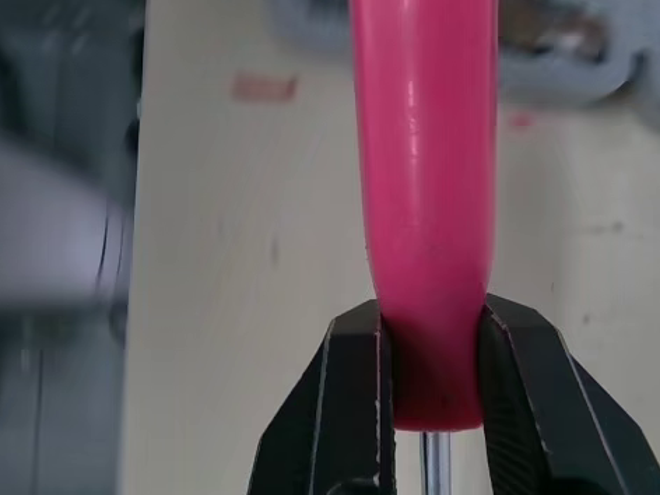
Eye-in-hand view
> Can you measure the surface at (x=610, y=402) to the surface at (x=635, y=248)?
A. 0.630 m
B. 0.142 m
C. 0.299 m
B
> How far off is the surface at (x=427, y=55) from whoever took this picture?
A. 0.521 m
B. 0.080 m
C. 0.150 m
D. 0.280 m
B
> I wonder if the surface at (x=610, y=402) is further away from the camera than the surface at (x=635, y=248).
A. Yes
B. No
B
